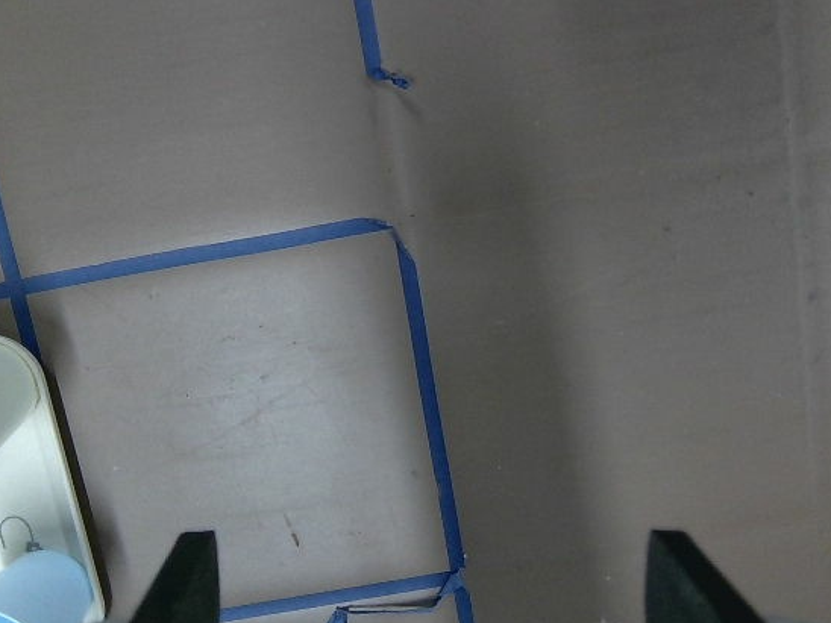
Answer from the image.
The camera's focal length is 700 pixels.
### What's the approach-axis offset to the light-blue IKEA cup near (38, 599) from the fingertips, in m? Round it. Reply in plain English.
Along where the gripper points, the separation between its tips and the light-blue IKEA cup near (38, 599) is 0.23 m.

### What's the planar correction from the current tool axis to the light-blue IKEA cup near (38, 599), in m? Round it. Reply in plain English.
In the gripper's own frame, pointing the fingers straight at the light-blue IKEA cup near (38, 599) calls for a shift of 0.21 m left and 0.15 m down.

